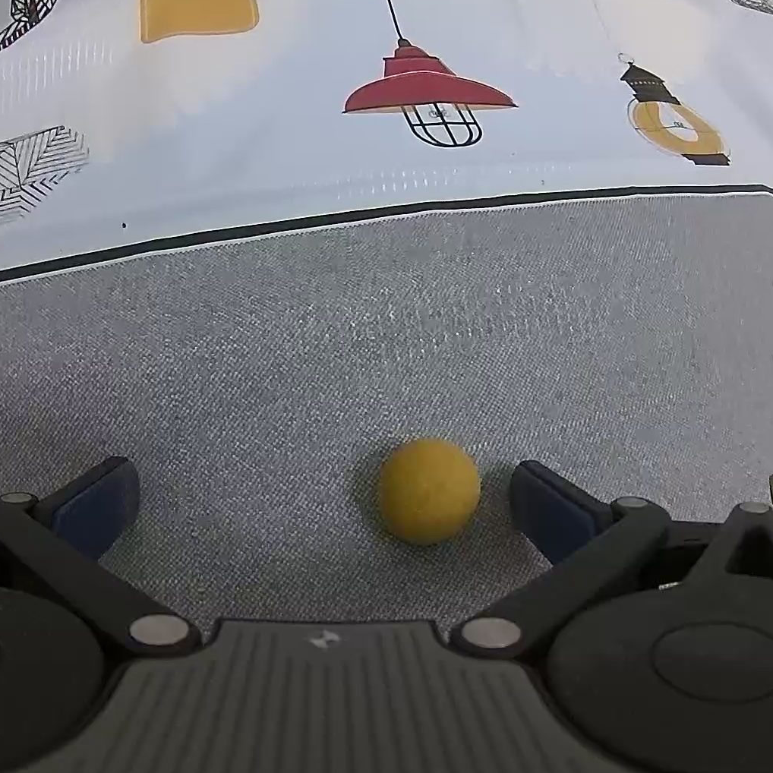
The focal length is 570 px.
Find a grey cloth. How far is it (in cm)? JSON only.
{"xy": [670, 351], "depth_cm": 17.5}
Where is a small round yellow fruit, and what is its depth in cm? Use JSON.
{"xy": [430, 481], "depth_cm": 13.4}
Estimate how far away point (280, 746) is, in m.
0.04
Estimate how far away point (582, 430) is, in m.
0.16
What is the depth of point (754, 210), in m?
0.22
